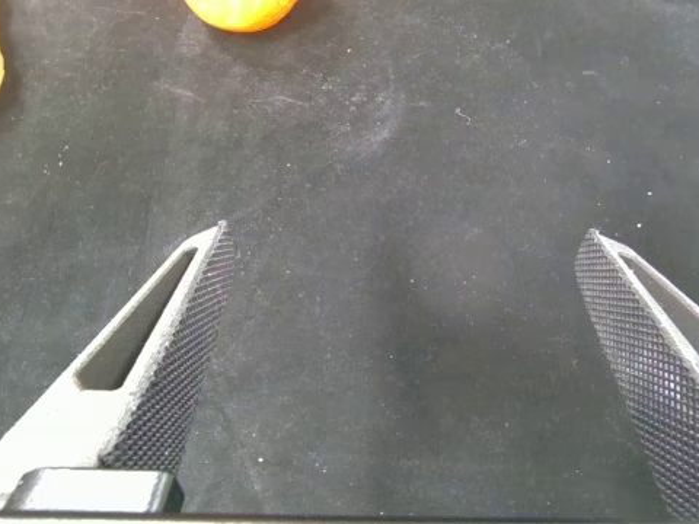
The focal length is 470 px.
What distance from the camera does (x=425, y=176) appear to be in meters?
0.23

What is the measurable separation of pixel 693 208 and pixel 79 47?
338 mm

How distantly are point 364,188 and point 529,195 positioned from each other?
3.17 inches

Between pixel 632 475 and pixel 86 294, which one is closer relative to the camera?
pixel 632 475

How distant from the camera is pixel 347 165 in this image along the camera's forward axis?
0.778 feet

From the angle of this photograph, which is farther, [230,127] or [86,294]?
[230,127]

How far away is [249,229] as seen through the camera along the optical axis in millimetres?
225

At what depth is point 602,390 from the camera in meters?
0.19

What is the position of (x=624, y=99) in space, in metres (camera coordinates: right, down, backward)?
(0.148, -0.088, -0.248)

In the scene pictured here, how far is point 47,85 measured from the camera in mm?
262

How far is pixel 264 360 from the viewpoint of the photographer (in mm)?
202

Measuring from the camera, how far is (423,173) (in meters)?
0.23

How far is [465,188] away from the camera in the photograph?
0.23 m

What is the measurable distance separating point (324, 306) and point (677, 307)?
0.14 metres

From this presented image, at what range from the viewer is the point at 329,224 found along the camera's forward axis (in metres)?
0.23

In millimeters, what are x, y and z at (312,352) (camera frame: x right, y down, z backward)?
(-16, 39, -203)

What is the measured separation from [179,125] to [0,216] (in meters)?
0.09

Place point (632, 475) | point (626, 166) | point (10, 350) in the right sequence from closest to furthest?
point (632, 475)
point (10, 350)
point (626, 166)

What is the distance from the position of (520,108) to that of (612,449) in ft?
0.56

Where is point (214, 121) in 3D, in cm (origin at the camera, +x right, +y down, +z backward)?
(-7.0, -7.3, -25.0)

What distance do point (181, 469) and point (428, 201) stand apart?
158 millimetres

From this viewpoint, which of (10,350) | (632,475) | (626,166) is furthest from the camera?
(626,166)
